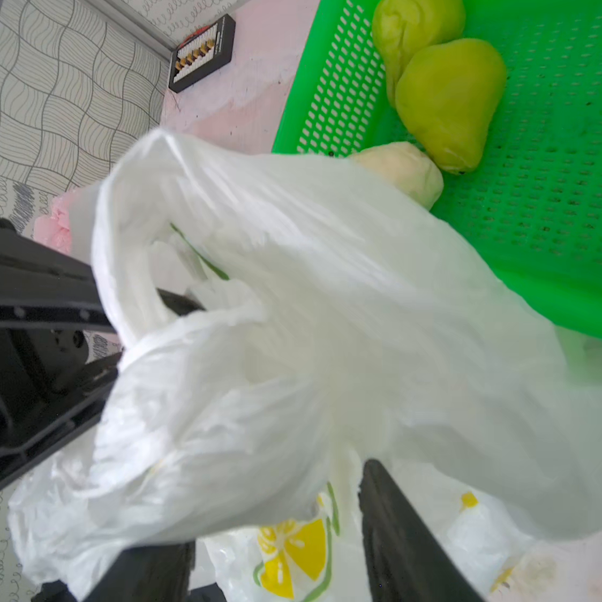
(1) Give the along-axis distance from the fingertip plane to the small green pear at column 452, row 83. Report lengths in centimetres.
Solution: 22.0 centimetres
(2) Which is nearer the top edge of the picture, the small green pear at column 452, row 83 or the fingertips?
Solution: the small green pear at column 452, row 83
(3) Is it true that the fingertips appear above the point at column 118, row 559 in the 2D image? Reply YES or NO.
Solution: YES
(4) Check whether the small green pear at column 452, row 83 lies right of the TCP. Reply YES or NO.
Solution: YES
